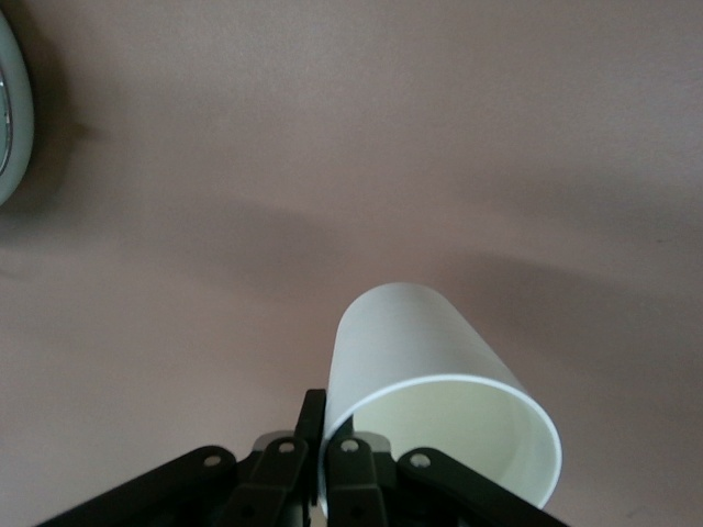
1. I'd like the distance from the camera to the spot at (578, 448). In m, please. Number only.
0.374
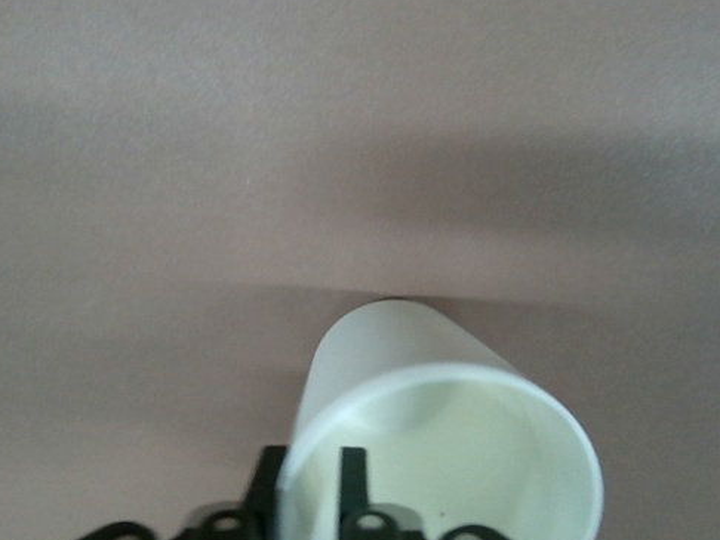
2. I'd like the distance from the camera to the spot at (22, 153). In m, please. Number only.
0.201
